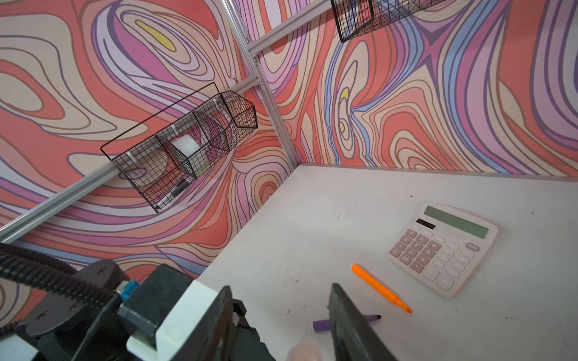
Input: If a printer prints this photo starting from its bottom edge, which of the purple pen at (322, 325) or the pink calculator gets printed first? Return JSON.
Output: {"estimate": "the purple pen"}
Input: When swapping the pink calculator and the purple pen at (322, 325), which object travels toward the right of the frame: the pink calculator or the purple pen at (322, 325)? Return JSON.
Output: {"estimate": "the purple pen"}
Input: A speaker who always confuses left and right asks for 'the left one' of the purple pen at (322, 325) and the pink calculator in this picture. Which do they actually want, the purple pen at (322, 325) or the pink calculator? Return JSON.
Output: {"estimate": "the pink calculator"}
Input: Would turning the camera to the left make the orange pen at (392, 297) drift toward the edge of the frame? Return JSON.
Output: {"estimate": "yes"}
